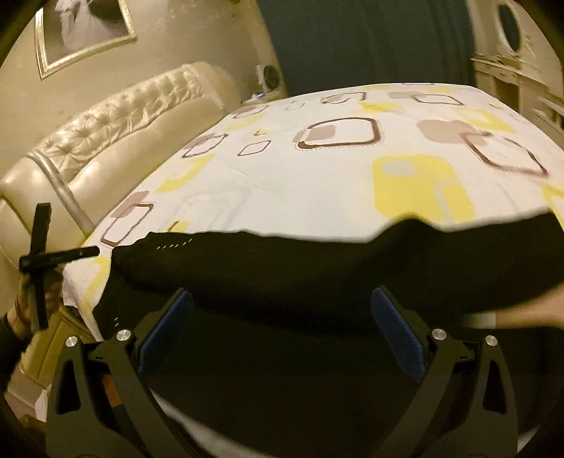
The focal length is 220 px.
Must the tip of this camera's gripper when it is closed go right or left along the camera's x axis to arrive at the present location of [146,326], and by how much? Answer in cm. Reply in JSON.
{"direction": "left", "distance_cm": 5.9}

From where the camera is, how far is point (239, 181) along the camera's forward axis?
523 mm

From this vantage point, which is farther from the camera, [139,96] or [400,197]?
[139,96]

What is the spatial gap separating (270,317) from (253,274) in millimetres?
55

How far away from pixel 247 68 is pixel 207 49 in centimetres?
66.6

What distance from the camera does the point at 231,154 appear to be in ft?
2.378

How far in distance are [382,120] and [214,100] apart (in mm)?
1287

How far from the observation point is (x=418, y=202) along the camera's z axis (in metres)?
0.287

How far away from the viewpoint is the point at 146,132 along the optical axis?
94.9 cm

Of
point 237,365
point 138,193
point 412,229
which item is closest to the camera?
point 237,365

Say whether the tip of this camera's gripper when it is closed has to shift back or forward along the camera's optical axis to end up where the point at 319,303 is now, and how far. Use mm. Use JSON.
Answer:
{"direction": "forward", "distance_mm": 72}

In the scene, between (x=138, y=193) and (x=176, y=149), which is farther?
(x=176, y=149)

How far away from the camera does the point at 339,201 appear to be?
34.8 cm

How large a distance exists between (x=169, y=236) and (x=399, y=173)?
48.8 cm

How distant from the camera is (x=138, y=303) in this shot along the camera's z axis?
0.997ft

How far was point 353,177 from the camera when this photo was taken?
388mm

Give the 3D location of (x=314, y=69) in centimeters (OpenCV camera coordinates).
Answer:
(40.9, -197.9, 217.0)

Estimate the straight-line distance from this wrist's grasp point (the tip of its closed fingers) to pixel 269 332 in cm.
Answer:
11.6

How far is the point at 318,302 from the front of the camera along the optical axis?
20.2 centimetres

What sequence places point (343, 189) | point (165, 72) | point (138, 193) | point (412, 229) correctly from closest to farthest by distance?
1. point (412, 229)
2. point (343, 189)
3. point (138, 193)
4. point (165, 72)

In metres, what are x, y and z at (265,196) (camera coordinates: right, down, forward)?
(-0.034, -0.061, 0.431)

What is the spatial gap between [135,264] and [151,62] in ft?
5.623

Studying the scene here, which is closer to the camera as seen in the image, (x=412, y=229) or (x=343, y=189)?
(x=412, y=229)

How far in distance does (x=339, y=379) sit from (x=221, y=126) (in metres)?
1.395

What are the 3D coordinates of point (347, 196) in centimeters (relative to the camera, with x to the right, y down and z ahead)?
(10.9, -5.1, 35.0)

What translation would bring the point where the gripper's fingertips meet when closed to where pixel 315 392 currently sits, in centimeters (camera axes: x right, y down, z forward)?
(2.9, 11.4, 2.4)

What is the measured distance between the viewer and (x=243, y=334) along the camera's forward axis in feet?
0.729
